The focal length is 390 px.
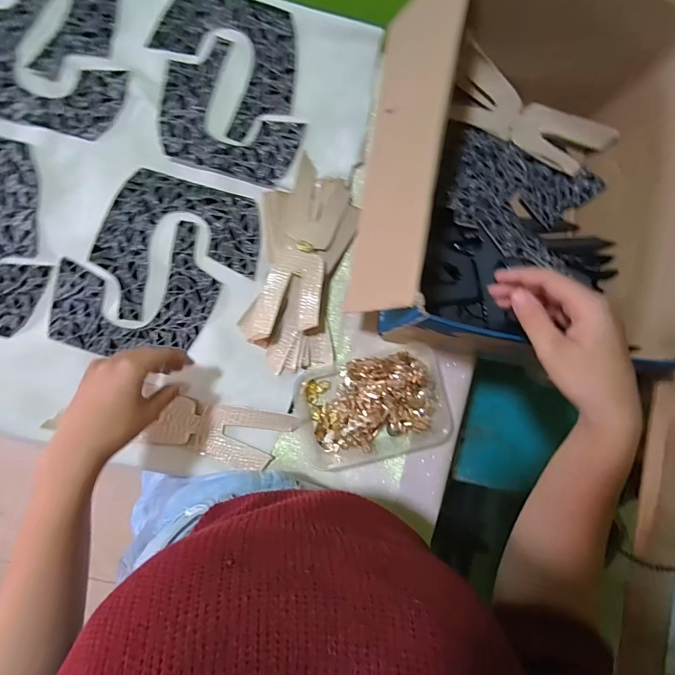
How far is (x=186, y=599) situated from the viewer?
18.1cm

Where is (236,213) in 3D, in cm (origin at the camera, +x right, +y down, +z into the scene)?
(-12.7, -15.5, 49.3)

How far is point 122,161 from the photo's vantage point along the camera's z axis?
477 mm

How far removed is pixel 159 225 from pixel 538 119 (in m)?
0.50

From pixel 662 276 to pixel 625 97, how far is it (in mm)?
237

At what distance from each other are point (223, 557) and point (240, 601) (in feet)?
0.09

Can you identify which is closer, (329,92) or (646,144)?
(646,144)

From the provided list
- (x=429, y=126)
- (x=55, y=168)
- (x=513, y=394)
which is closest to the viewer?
(x=429, y=126)

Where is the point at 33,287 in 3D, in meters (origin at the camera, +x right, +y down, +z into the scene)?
(-0.370, -0.061, 0.478)

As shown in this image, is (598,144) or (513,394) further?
(513,394)

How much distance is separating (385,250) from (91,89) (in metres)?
0.43

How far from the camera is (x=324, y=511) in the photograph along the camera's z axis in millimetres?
272

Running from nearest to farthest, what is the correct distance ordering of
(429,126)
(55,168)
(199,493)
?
(429,126)
(199,493)
(55,168)

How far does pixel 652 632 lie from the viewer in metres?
0.38

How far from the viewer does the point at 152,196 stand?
48.1cm

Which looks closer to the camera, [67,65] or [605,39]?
[605,39]

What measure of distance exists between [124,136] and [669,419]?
69.5cm

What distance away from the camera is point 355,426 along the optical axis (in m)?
0.47

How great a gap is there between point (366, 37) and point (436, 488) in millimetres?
593

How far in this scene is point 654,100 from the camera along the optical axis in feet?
1.44

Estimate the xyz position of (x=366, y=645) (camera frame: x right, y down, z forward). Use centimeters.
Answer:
(1.3, 13.8, 17.7)

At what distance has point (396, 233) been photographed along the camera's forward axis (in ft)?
1.19

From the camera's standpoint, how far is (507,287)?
316 mm
